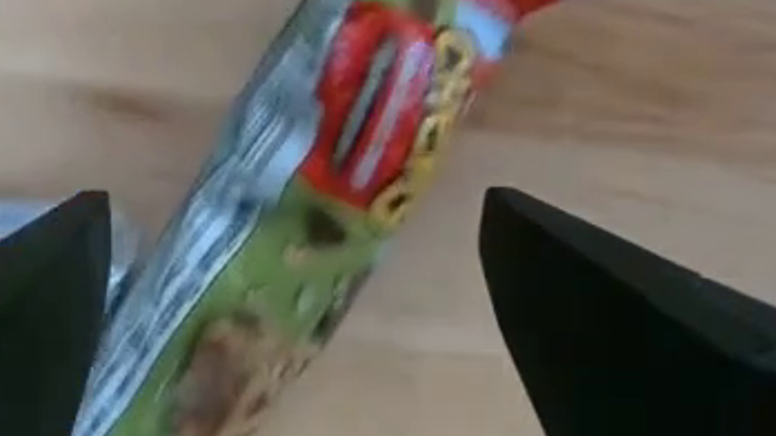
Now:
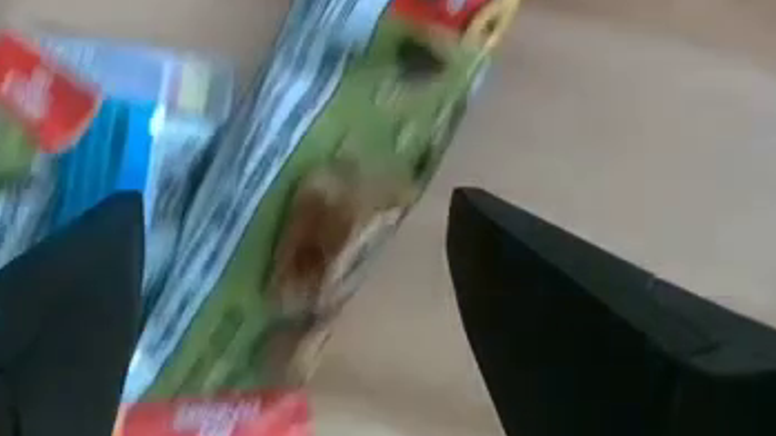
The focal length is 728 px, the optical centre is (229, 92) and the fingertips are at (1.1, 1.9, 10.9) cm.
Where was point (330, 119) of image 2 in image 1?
[241, 265]
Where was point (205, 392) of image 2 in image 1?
out of view
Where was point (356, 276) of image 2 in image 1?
[264, 416]
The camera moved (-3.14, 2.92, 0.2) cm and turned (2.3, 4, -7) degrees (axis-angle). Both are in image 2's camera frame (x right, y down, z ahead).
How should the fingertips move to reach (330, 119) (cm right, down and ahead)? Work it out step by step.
Match in image 1: (241, 265)
Lens distortion: small
With the camera's turn undone = (241, 265) rotated by (-2.3, -4, 7) degrees = (167, 294)
Shift in y = 294 - 119 = 175 px
Pixels from centre = 294 - 92 = 202 px
Depth = (focal length * move down - pixels from centre * move ahead) / shift = (728 * 2.92 - 202 * 0.2) / 175 = (2125.76 - 40.4) / 175 = 2085.36 / 175 = 11.9 cm
Right of the camera = (x - centre x) * depth / focal length = (330 - 229) * 11.9 / 728 = 1.7 cm
Down from the camera = (y - centre y) * depth / focal length = (119 - 92) * 11.9 / 728 = 0.4 cm
From the fingertips = (right, down, depth) - fingertips = (1.7, 0.4, 11.9) - (1.1, 1.9, 10.9) = (0.6, -1.5, 1.0) cm
Between the fingers? maybe
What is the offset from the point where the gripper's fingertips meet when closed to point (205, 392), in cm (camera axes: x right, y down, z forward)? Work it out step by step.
Match in image 1: out of view, so can't triangulate
Depth by eye ≈ 11.5 cm
Right of the camera = (x - centre x) * depth / focal length = (205 - 229) * 11.5 / 728 = -0.4 cm
Down from the camera = (y - centre y) * depth / focal length = (392 - 92) * 11.5 / 728 = 4.7 cm
From the fingertips = (right, down, depth) - fingertips = (-0.4, 4.7, 11.5) - (1.1, 1.9, 10.9) = (-1.5, 2.8, 0.6) cm
Between the fingers? no
